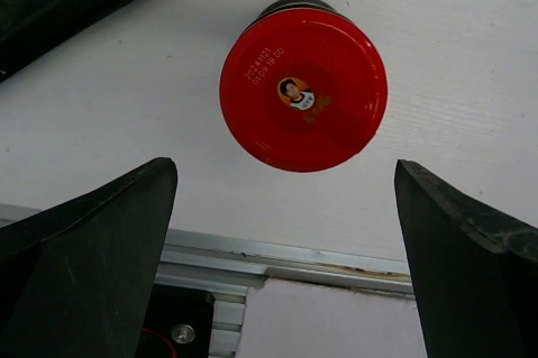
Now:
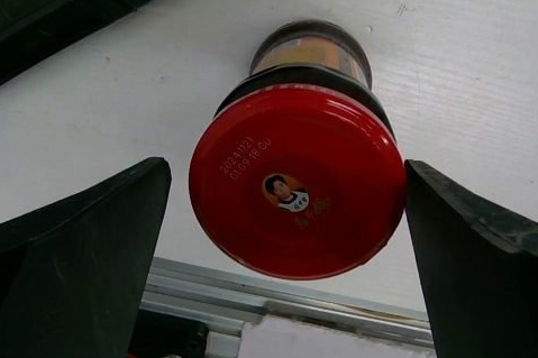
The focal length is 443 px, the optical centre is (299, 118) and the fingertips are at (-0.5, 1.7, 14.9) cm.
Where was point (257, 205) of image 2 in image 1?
[274, 107]
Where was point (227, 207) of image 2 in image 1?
[250, 110]
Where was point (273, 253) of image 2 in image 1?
[287, 148]
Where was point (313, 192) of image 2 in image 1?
[317, 92]
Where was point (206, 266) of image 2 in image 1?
[211, 233]
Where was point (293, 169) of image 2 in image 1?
[301, 73]
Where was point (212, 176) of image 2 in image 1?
[238, 86]
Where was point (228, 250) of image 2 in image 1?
[250, 148]
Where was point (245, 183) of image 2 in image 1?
[264, 87]
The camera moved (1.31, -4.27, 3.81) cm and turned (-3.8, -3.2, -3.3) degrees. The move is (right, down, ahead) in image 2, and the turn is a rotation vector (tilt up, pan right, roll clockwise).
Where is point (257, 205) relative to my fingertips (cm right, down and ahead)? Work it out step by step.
Same point in image 1: (274, 107)
Lens distortion: small
With the camera's turn undone = (274, 107) rotated by (3.8, 3.2, 3.3) degrees = (300, 77)
Disparity in y = 77 - 205 = -128 px
Pixels from centre = 77 - 118 = -41 px
Depth = (focal length × move down - pixels from centre × move ahead) / disparity = (443 × (-4.27) - (-41) × 3.81) / (-128) = (-1891.61 - (-156.21)) / (-128) = -1735.4 / (-128) = 13.6 cm
Right of the camera = (x - centre x) × depth / focal length = (257 - 299) × 13.6 / 443 = -1.3 cm
Down from the camera = (y - centre y) × depth / focal length = (205 - 118) × 13.6 / 443 = 2.7 cm
From the fingertips = (right, down, depth) - fingertips = (-1.3, 2.7, 13.6) - (-0.5, 1.7, 14.9) = (-0.8, 1.0, -1.3) cm
Between the fingers? yes
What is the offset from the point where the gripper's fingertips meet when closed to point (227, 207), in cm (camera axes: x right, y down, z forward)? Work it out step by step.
Same point in image 1: (250, 110)
Lens distortion: small
With the camera's turn undone = (250, 110) rotated by (3.8, 3.2, 3.3) degrees = (276, 79)
Disparity in y = 79 - 207 = -128 px
Pixels from centre = 79 - 118 = -39 px
Depth = (focal length × move down - pixels from centre × move ahead) / disparity = (443 × (-4.27) - (-39) × 3.81) / (-128) = (-1891.61 - (-148.59)) / (-128) = -1743.02 / (-128) = 13.6 cm
Right of the camera = (x - centre x) × depth / focal length = (227 - 299) × 13.6 / 443 = -2.2 cm
Down from the camera = (y - centre y) × depth / focal length = (207 - 118) × 13.6 / 443 = 2.7 cm
From the fingertips = (right, down, depth) - fingertips = (-2.2, 2.7, 13.6) - (-0.5, 1.7, 14.9) = (-1.7, 1.0, -1.3) cm
Between the fingers? yes
